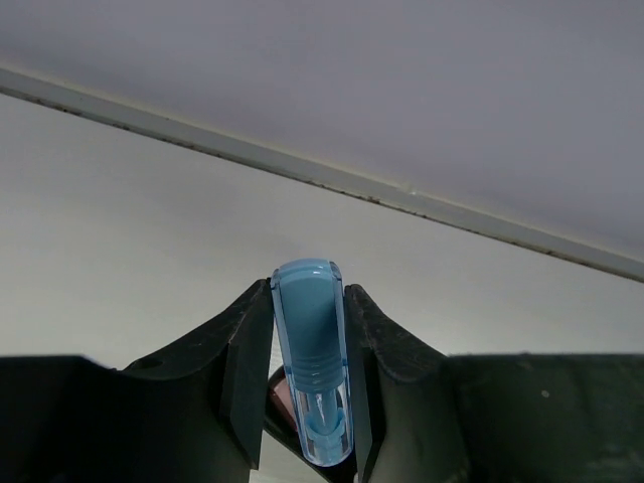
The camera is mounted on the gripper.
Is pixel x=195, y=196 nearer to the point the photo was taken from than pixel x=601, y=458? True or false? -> False.
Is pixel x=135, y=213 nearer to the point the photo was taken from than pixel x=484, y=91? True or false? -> False.
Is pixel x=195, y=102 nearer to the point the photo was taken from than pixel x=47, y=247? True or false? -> False.
